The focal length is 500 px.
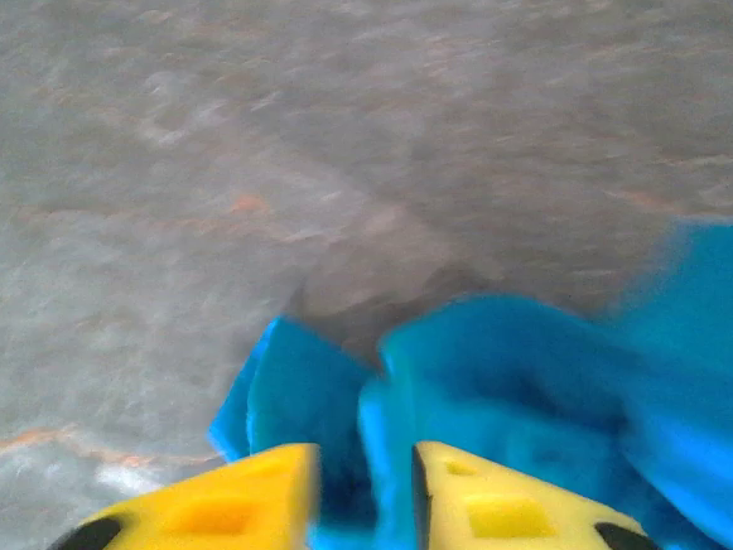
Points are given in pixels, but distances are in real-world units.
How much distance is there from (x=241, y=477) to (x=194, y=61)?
0.820ft

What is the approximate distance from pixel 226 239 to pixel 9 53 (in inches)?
5.65

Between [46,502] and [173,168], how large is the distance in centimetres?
18.5

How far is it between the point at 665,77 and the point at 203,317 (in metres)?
0.314

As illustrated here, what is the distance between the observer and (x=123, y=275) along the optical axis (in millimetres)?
256

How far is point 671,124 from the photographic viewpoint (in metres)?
0.314

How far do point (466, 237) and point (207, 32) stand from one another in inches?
7.15

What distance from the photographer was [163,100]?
26.2 cm

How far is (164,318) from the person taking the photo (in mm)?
259

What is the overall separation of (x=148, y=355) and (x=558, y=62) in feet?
0.949

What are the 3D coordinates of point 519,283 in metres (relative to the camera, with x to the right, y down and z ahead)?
(0.089, 0.005, 0.293)

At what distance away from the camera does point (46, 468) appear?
0.808 ft

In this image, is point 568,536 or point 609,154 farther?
point 609,154

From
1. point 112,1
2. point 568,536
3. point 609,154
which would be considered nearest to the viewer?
point 568,536

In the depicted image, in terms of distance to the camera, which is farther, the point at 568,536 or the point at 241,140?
the point at 241,140

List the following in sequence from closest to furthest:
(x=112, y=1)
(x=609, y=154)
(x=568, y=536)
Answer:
(x=568, y=536) → (x=112, y=1) → (x=609, y=154)

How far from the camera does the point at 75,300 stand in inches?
9.89

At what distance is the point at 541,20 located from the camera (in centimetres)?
30.1

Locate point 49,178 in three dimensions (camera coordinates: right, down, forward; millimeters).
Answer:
(-163, -50, 251)

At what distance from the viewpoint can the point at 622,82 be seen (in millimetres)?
309

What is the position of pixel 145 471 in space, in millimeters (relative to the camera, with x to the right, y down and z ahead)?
(-116, 103, 254)

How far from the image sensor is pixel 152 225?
0.259m

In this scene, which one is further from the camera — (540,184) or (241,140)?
(540,184)
